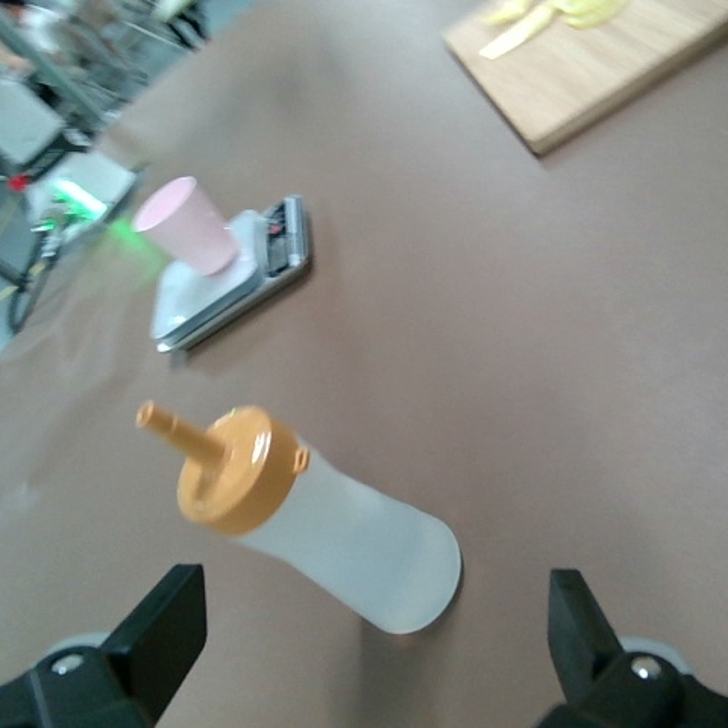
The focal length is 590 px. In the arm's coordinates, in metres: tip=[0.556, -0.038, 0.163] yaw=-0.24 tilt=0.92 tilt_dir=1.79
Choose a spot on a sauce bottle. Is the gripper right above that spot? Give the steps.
Sauce bottle: at (326, 528)
Going straight down, the gripper lands at: (573, 678)
Error right in the image ~ -0.067 m
Error up in the image ~ 0.051 m
Image right, in the arm's axes = (cos(yaw), sin(yaw)) = (cos(-0.24), sin(-0.24)) = (0.971, -0.238)
Image up, in the arm's axes = (-sin(yaw), cos(yaw)) = (0.238, 0.971)
Move = error right * image right + error up * image up = -0.067 * (0.971, -0.238) + 0.051 * (0.238, 0.971) = (-0.053, 0.065) m
Goal = tip + move = (0.556, -0.038) + (-0.053, 0.065) = (0.503, 0.027) m
Distance to move = sqrt((-0.053)**2 + 0.065**2) = 0.084 m
Lined up (within 0.02 m)? 0.084 >= 0.02, so no
